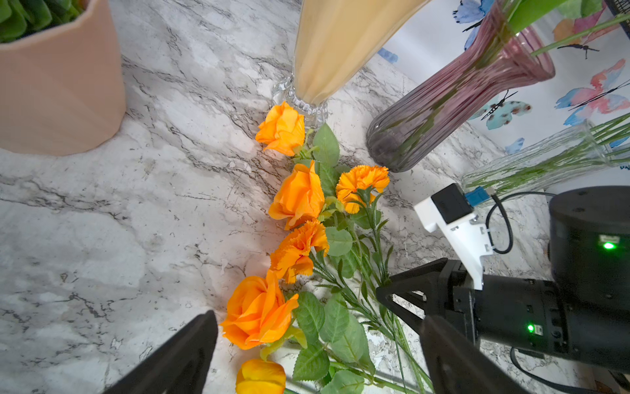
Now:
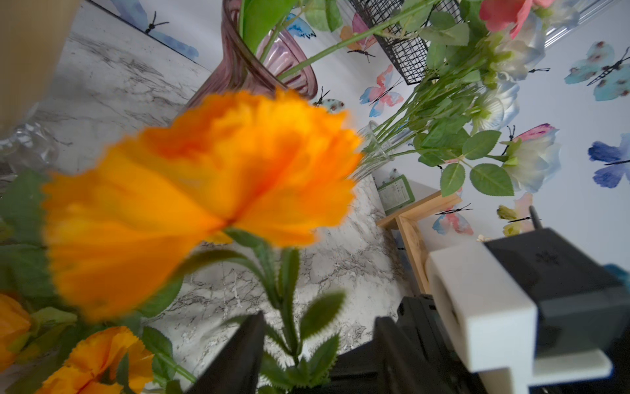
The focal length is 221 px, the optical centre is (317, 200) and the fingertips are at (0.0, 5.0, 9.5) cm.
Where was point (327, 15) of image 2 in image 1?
[584, 2]
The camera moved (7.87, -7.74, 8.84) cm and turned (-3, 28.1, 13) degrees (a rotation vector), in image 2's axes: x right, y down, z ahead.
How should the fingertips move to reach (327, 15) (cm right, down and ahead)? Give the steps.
Match in image 1: (584, 2)
Lens distortion: small
Without the rotation = (584, 2) rotated by (3, -28.1, -13) degrees = (380, 12)
Parallax in x = 380 - 327 = 53 px
Pixels from centre = 380 - 317 = 63 px
Depth = (focal length * move right - pixels from centre * move ahead) / parallax = (221 * 7.87 - 63 * 8.84) / 53 = (1739.27 - 556.92) / 53 = 1182.35 / 53 = 22.3 cm
Right of the camera: about 1.0 cm
Down from the camera: about -17.5 cm
From the fingertips = (right, down, depth) - fingertips = (1.0, -17.5, 22.3) - (0.0, 5.0, 9.5) = (1.0, -22.5, 12.8) cm
Between the fingers? no
